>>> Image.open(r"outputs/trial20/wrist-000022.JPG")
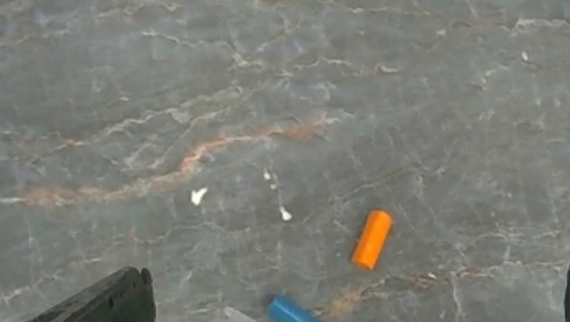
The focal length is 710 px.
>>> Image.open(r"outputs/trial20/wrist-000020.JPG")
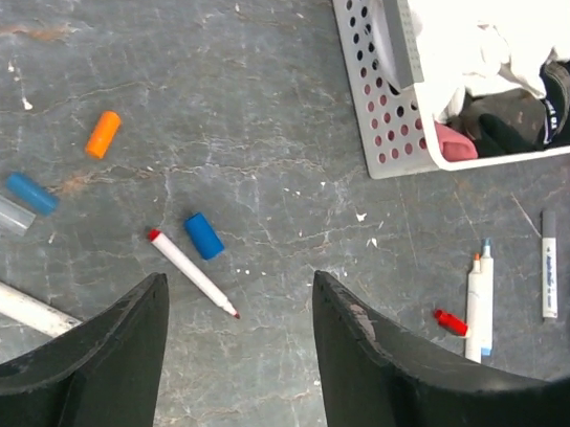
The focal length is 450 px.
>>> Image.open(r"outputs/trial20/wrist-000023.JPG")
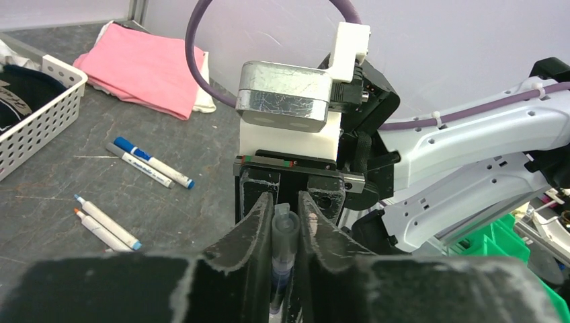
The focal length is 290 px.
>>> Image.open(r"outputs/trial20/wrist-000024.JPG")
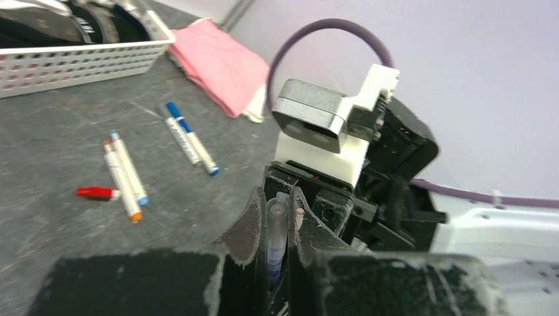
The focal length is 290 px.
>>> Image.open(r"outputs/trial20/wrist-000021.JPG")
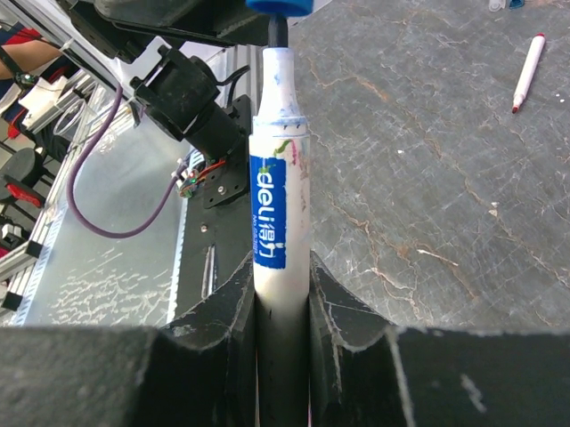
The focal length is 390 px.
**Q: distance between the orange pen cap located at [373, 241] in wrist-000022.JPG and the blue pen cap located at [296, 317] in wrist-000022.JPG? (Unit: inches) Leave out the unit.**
2.3

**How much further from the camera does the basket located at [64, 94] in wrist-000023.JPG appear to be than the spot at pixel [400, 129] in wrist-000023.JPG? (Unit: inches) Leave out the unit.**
3.7

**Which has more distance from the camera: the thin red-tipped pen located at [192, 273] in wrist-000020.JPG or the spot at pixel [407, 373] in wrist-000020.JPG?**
thin red-tipped pen located at [192, 273] in wrist-000020.JPG

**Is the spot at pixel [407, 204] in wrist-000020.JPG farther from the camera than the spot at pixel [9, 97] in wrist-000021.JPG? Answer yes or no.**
No.

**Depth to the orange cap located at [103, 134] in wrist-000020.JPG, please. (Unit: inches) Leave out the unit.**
11.1

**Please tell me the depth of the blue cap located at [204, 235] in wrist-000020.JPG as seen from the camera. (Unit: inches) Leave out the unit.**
12.0

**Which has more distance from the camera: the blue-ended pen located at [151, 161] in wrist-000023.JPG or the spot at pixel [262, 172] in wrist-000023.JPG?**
blue-ended pen located at [151, 161] in wrist-000023.JPG

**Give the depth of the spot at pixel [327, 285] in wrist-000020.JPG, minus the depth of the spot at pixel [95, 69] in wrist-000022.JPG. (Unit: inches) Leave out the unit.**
-11.1

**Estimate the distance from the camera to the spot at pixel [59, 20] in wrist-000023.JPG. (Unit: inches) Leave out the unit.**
24.1

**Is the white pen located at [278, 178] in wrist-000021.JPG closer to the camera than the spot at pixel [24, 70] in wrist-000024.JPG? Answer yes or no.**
Yes.

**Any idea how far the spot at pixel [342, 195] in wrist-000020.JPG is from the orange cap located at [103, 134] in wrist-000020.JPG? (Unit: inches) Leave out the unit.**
7.8

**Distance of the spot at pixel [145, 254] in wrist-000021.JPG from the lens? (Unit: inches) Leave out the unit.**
20.5

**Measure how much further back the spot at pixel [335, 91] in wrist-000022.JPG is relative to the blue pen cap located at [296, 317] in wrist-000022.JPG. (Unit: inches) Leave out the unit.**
2.3

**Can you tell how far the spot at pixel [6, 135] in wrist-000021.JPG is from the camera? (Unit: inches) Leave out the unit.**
156.7

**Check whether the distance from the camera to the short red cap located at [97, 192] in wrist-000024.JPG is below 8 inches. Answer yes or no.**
No.

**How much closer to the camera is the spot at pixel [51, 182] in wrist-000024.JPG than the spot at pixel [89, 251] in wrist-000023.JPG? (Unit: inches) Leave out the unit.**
2.2

